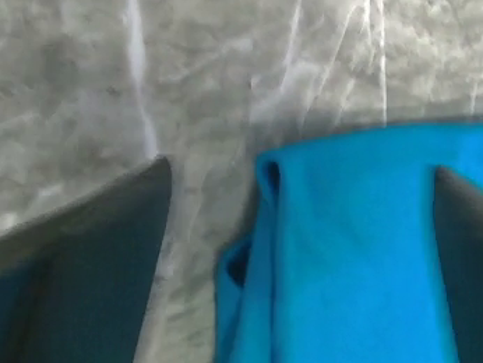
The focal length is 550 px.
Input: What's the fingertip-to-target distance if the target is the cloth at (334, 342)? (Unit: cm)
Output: 10.3
